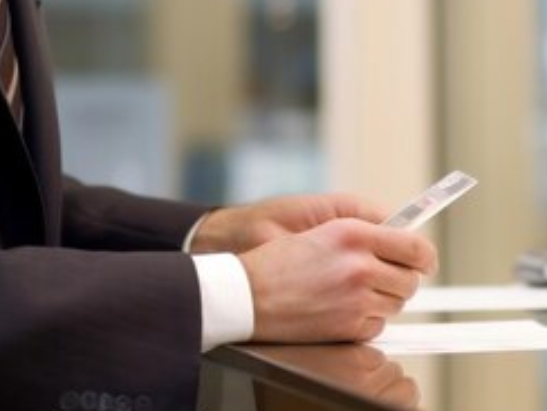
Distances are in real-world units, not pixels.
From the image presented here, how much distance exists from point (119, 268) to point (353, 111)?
3594 mm

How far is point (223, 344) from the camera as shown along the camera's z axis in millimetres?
1394

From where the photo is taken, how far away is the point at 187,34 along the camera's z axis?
539cm

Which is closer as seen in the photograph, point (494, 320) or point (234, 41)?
point (494, 320)

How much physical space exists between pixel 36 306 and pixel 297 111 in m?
4.09

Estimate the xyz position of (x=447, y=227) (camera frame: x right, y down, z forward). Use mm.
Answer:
(499, 65, 5090)

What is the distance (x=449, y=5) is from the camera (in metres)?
5.04

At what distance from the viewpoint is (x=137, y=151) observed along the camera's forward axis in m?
5.29

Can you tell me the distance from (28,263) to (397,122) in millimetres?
3620

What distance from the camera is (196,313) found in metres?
1.33

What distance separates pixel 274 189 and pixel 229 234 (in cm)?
357

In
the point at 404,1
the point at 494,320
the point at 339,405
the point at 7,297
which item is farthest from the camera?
the point at 404,1

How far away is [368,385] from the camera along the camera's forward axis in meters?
1.07

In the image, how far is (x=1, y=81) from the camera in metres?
1.52

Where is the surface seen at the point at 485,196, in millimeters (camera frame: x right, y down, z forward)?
(595, -25, 4974)

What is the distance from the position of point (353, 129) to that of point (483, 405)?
3.96 meters

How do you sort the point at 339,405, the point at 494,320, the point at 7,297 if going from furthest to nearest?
the point at 494,320 > the point at 7,297 > the point at 339,405

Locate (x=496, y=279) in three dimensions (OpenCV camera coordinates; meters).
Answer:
(0.62, 0.20, 4.90)

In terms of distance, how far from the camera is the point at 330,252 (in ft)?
4.57

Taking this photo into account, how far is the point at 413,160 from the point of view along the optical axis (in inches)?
193

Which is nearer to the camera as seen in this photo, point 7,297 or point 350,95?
point 7,297

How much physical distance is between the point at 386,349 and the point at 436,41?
374 centimetres
